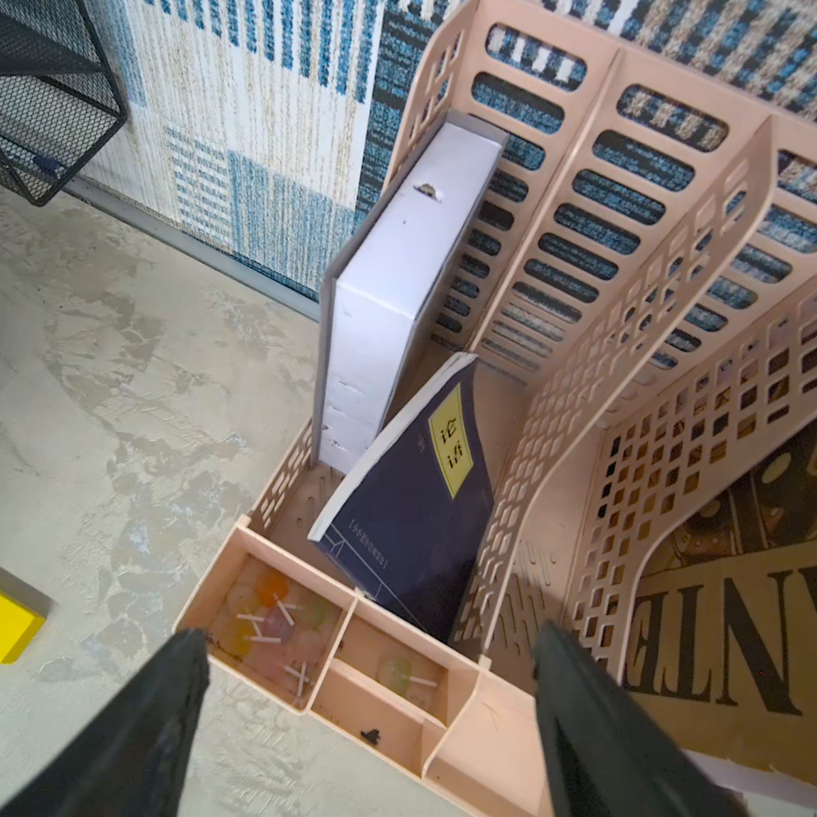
To bring the fingertips to the peach file organiser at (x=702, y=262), the gripper must move 6.6 inches to the right, 1.7 inches up and 7.1 inches forward.
